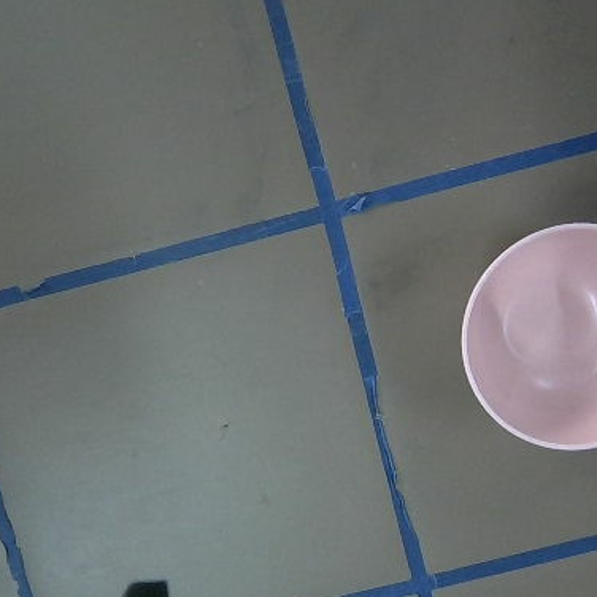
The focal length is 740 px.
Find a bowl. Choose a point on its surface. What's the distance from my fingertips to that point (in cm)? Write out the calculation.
Where the fingertips would meet: pixel (390, 595), depth ≈ 16.0 cm
Bowl: pixel (577, 323), depth ≈ 42.9 cm
Forward = object depth - fingertip depth = 42.9 - 16.0 = 26.9 cm
Right of the fingertips ≈ 12.9 cm
Down from the fingertips ≈ -6.2 cm
Total distance = sqrt(forward^2 + right^2 + down^2) = sqrt(26.9^2 + 12.9^2 + (-6.2)^2) = 30.5 cm
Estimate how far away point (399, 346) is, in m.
0.438
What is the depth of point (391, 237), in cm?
42.8
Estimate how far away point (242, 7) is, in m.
0.409
